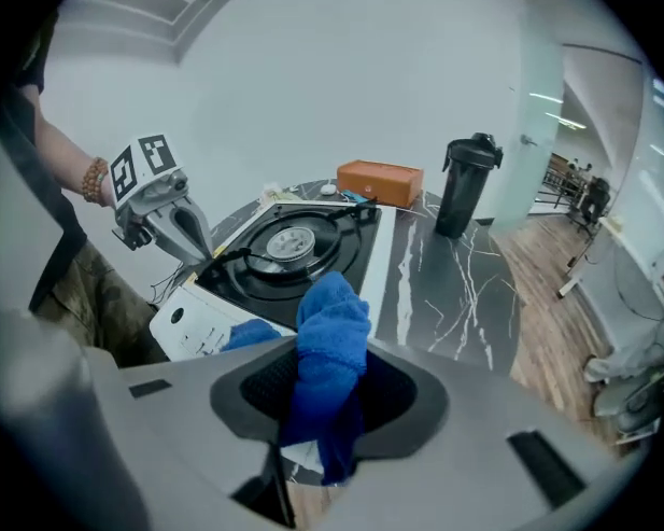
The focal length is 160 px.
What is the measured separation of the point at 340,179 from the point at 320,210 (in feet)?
0.986

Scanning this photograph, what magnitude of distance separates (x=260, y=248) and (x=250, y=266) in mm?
42

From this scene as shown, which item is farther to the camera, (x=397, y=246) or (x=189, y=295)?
(x=397, y=246)

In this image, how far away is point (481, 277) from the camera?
236mm

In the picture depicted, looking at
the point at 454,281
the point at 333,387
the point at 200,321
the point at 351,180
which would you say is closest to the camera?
the point at 333,387

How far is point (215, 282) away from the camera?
182 millimetres

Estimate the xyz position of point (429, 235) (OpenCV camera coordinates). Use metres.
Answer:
(0.218, -0.066, 0.326)

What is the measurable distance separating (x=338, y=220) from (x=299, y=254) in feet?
0.277

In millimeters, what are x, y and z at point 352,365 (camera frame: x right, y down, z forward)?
(11, 53, 78)

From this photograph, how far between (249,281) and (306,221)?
0.130 m

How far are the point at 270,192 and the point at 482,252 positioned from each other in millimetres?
501

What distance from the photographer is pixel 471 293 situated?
219mm

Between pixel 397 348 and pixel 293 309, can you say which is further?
pixel 293 309

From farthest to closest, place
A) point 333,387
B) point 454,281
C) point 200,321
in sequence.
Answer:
point 454,281, point 200,321, point 333,387

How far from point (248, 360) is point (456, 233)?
1.341 ft

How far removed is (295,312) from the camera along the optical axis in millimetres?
146

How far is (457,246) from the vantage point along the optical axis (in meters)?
0.295

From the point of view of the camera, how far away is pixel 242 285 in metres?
0.176

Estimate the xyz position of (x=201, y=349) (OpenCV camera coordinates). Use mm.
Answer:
(-125, 82, 122)

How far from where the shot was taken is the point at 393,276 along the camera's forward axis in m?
0.265

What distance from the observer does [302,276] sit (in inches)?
6.98

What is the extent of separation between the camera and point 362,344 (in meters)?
0.085

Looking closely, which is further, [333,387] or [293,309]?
[293,309]
